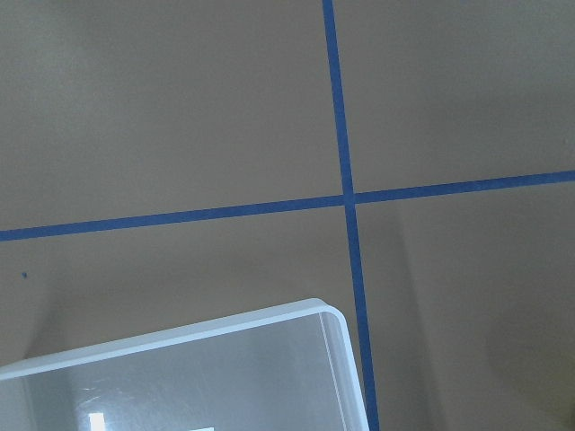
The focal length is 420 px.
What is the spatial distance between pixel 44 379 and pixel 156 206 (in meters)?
0.20

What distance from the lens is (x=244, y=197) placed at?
393 millimetres

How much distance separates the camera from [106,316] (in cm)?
39.3

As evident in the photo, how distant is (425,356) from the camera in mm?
383

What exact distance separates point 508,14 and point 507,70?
5.3 centimetres

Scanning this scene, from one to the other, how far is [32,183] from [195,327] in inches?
8.21

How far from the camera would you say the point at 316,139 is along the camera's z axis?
392 millimetres

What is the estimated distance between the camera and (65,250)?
39.7 centimetres

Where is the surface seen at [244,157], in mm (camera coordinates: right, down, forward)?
(-41, -57, 394)

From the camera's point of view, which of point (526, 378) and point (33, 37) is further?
point (33, 37)

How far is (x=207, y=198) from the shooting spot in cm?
39.4

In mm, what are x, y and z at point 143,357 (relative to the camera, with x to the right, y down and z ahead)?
(-135, 131, 390)

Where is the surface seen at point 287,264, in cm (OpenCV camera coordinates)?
(-0.1, 4.3, 39.0)

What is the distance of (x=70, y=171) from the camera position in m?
0.40

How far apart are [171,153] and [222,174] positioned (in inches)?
2.09

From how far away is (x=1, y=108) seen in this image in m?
0.40

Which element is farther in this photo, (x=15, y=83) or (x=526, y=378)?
(x=15, y=83)

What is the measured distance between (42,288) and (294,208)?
25.1 cm

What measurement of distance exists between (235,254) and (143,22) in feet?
0.79

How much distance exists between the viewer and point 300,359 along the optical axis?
386 mm
